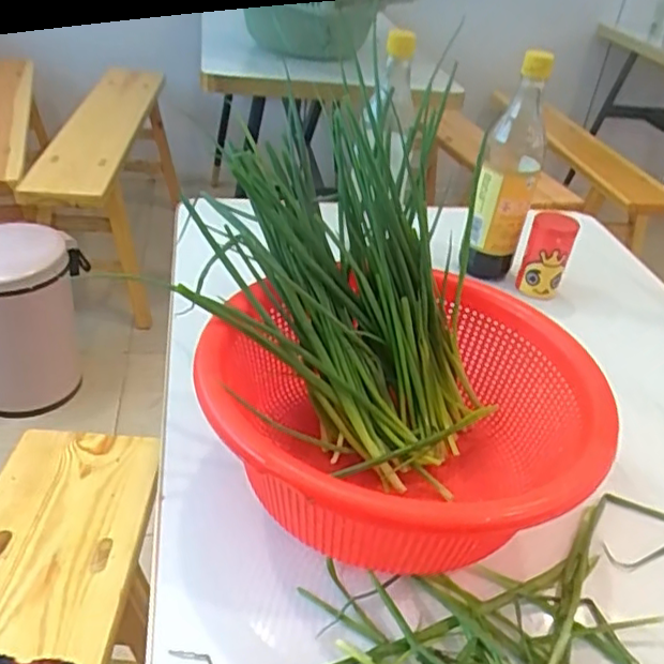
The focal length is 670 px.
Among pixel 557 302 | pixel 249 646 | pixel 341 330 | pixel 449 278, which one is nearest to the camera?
pixel 249 646

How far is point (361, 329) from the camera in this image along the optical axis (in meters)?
0.539

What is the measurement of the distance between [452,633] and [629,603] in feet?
0.441

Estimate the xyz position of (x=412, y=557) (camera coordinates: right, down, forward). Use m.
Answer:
(0.050, 0.138, 0.410)

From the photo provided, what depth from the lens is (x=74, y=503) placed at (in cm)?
80.4

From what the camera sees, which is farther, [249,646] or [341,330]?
[341,330]

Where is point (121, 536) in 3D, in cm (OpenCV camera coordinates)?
(-24.0, 23.2, 76.3)

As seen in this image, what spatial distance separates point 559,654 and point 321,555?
0.513 ft

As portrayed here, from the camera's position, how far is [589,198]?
7.011 ft

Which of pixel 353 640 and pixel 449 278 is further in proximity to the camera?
pixel 449 278

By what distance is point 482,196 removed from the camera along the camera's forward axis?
774 mm

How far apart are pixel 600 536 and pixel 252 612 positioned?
0.259 meters

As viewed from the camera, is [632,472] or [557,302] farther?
[557,302]

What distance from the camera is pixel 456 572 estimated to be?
447mm

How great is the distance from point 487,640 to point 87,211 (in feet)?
4.835

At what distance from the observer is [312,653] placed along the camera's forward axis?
0.394m

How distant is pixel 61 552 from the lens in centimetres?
75.3

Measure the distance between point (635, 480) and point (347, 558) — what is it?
261 millimetres

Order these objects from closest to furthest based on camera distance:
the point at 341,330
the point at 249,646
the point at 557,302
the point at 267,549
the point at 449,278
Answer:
1. the point at 249,646
2. the point at 267,549
3. the point at 341,330
4. the point at 449,278
5. the point at 557,302

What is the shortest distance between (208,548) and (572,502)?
23.8 cm

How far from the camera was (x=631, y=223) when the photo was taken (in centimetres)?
216.3

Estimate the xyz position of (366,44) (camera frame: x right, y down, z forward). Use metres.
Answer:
(0.115, -0.953, 2.218)

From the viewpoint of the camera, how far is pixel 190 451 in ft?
1.703
